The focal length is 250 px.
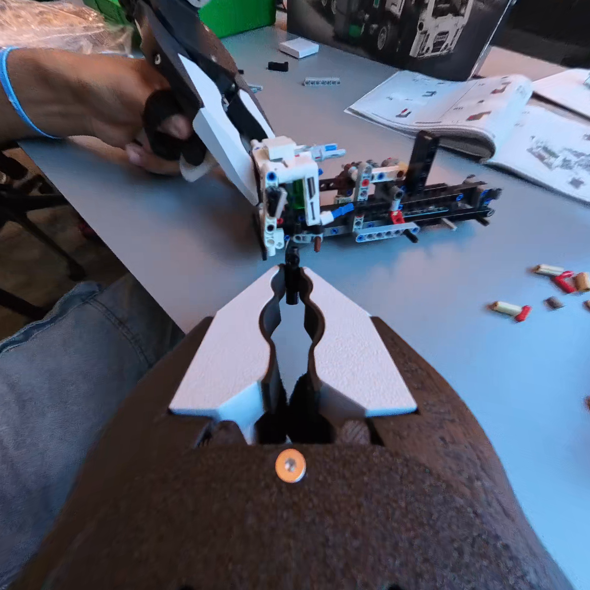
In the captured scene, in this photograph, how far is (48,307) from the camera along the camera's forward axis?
962mm

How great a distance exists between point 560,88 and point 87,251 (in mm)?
1517

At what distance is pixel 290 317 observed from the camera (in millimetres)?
183

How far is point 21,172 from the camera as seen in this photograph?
3.098 ft

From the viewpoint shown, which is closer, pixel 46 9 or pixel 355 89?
pixel 355 89

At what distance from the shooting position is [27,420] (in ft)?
0.939

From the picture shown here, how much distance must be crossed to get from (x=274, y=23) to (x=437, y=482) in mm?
748

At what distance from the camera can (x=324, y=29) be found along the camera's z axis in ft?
1.456

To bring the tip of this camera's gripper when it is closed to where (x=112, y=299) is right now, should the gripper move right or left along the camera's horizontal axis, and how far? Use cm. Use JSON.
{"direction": "left", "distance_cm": 28.1}

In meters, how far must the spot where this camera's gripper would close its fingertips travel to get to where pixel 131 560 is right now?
0.129

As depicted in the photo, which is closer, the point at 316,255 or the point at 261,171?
the point at 261,171

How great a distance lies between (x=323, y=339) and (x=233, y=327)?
0.108 ft

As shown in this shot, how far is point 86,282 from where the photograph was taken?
0.386 metres

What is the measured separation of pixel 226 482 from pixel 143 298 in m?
0.417

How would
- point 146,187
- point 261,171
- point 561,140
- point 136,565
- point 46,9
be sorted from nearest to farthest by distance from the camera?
point 136,565, point 261,171, point 146,187, point 561,140, point 46,9

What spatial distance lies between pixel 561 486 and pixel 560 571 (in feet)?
0.499

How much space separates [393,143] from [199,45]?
22.6 cm

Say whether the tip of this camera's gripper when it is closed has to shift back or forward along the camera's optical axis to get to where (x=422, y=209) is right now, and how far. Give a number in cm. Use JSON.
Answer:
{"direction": "forward", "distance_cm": 5.4}

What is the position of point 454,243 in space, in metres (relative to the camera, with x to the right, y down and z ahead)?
(0.144, -0.046, 0.224)

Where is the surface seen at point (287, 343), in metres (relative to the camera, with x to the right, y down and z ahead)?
(-0.005, 0.034, 0.173)

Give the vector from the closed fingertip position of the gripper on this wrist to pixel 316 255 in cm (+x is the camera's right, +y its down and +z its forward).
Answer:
(1.9, -1.9, 6.0)

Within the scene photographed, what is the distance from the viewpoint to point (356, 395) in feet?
0.219

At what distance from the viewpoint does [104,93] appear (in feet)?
0.667

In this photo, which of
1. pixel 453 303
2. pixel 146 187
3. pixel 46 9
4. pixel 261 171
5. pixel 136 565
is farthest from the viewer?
pixel 46 9

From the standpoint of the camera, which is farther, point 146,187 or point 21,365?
point 21,365

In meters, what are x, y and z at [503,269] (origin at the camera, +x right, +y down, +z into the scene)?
(0.177, -0.021, 0.211)

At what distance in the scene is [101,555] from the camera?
3.9cm
